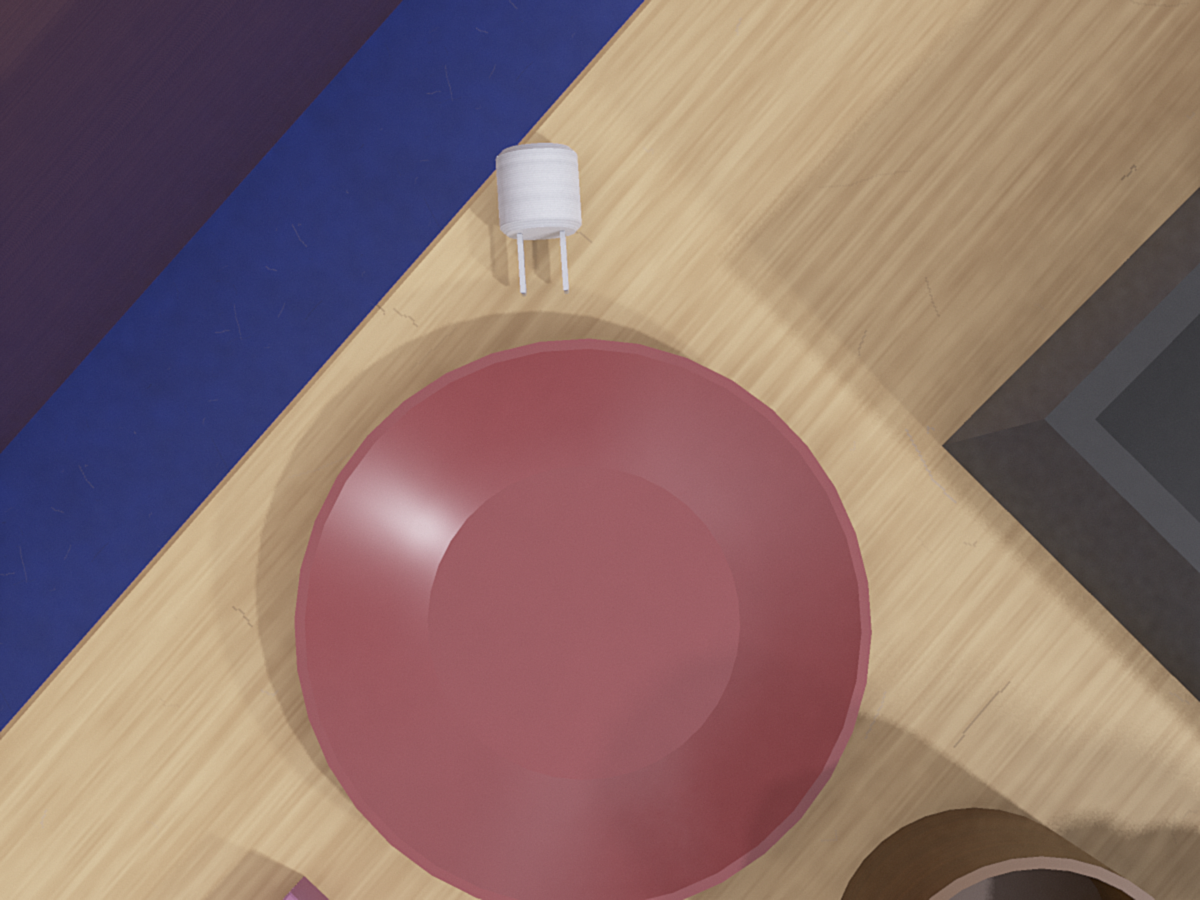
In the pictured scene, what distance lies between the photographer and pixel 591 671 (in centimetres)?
50.9

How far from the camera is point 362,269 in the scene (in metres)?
1.383

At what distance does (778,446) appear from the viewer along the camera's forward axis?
0.494m

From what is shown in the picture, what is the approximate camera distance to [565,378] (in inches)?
19.62

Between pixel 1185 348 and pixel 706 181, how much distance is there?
0.505 feet

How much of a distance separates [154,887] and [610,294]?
0.225 m

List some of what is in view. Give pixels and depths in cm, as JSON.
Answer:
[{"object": "plug", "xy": [538, 197], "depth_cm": 49.5}]

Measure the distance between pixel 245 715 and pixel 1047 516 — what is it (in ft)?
0.798

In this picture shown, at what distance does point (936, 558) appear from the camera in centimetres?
51.5

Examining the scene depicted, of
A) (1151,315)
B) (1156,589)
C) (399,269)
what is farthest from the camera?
(399,269)

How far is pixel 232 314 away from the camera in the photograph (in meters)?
1.381

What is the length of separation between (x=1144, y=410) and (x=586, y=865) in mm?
216

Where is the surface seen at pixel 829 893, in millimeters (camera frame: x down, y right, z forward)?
(133, 69, 510)

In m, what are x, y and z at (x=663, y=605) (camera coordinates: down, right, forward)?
(0.047, 0.019, 0.510)

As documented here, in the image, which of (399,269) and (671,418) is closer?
(671,418)

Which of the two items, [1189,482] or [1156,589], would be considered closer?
[1156,589]

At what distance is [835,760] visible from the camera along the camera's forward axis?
1.599ft

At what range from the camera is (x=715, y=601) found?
1.674 ft
